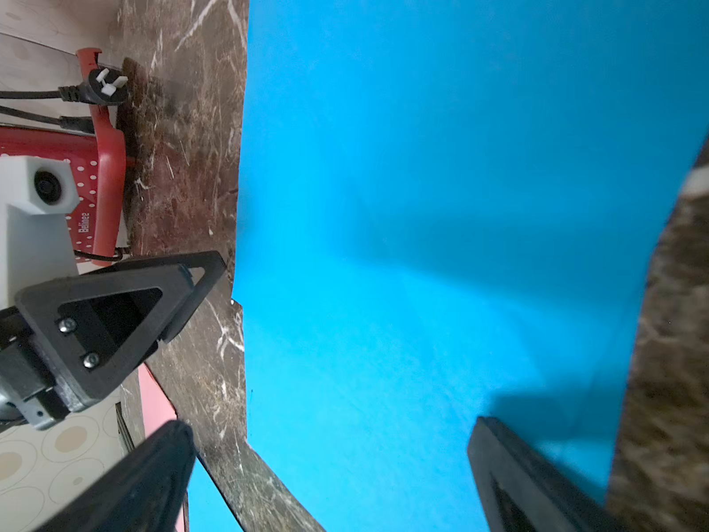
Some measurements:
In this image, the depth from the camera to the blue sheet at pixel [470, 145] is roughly 9.3 centimetres.
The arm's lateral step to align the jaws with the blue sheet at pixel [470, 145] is 4.3 centimetres right.
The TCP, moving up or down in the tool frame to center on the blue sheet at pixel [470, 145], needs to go 7.7 centimetres up.
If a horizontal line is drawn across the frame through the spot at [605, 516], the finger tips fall above it.
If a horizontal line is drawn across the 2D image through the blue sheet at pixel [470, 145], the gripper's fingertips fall below it.
